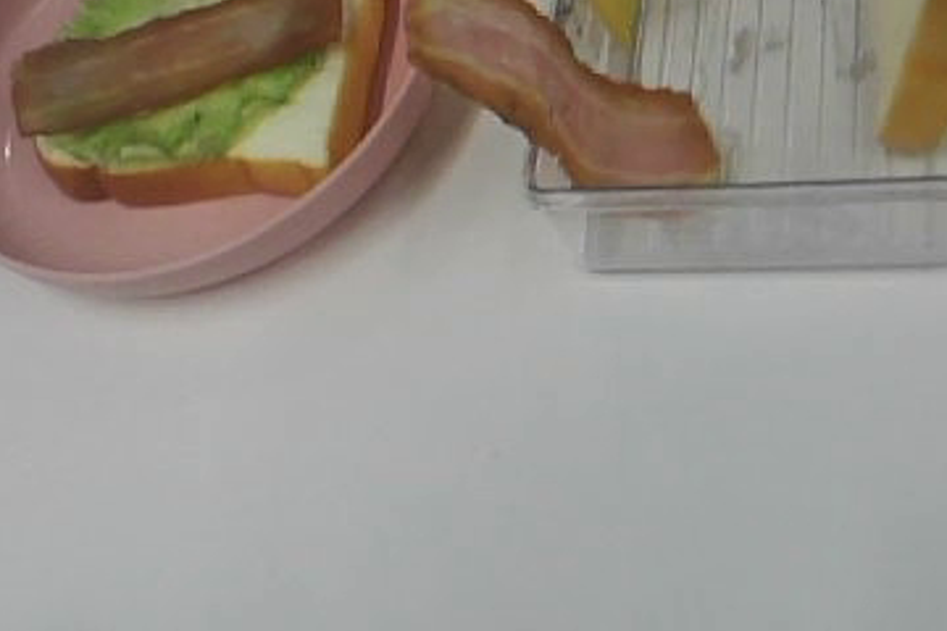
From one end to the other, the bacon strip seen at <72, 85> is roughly 0.12 metres.
